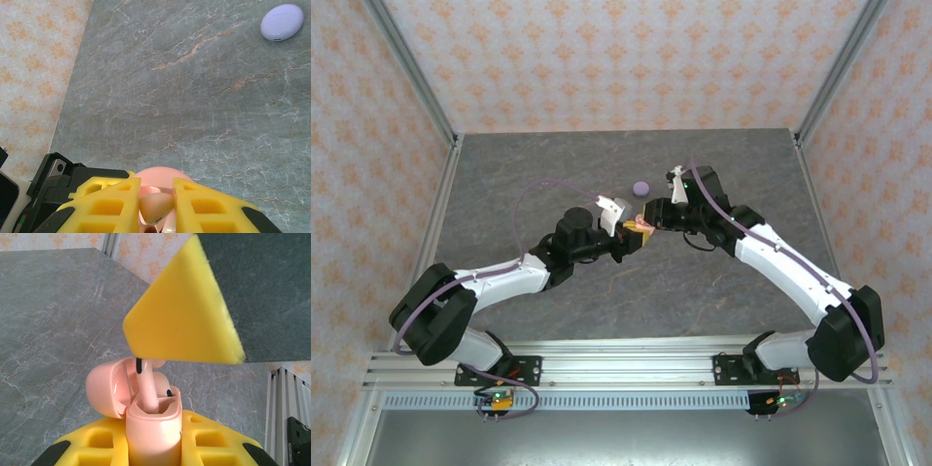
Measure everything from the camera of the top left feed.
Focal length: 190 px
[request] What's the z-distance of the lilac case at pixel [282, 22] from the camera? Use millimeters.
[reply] 254
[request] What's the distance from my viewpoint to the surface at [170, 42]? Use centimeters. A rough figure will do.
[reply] 39
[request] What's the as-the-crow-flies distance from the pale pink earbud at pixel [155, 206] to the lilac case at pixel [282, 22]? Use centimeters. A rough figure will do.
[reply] 29
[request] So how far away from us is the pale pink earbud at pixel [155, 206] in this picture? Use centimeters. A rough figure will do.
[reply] 8
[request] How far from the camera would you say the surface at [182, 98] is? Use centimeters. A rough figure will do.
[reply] 35
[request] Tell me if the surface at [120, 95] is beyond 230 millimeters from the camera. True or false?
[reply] true
